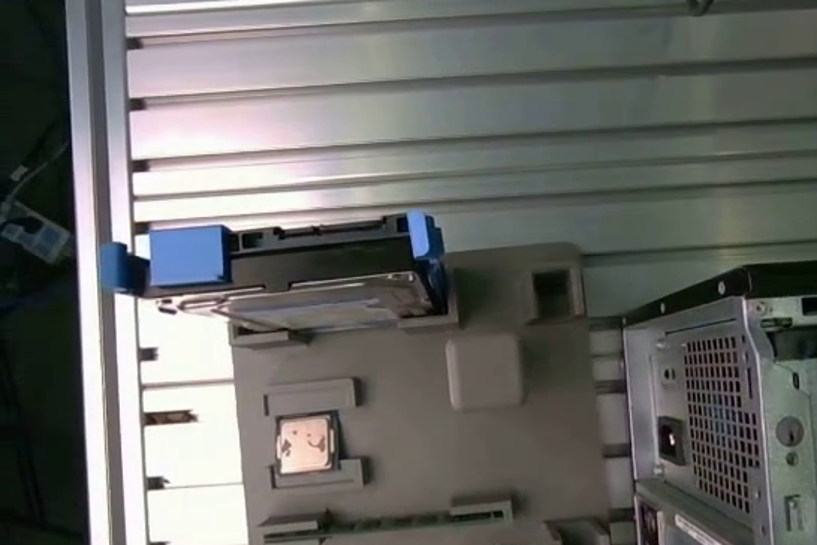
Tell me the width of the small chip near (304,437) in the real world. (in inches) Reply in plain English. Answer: About 1.3 inches.
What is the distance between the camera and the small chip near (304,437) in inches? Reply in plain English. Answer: Depth: 13.8 inches.
